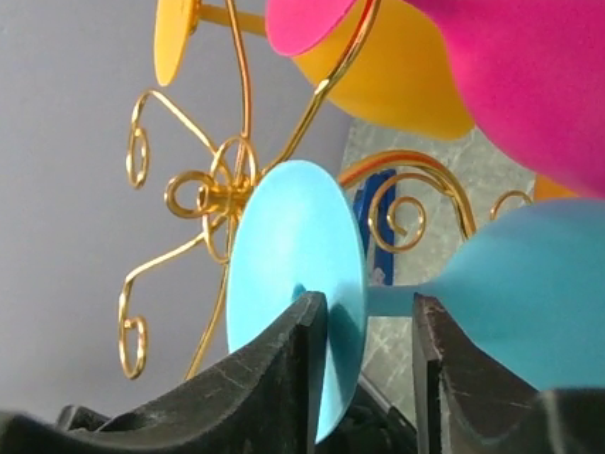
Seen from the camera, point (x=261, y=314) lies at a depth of one hundred eighty-one millimetres.
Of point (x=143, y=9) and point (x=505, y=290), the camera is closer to point (x=505, y=290).
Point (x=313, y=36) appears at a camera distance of one hundred eighty-three millimetres.
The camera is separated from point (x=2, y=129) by seven hundred nineteen millimetres.
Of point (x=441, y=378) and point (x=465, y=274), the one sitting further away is point (x=465, y=274).
